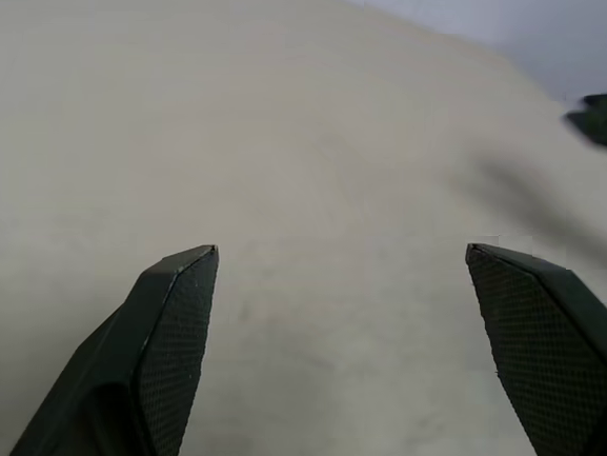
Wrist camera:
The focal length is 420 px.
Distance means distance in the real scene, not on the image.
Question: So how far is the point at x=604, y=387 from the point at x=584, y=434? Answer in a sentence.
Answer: I get 1.0 cm.

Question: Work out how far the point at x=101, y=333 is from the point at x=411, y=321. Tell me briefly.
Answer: roughly 17.1 cm

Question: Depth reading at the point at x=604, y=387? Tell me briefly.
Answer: Looks like 5.9 cm.

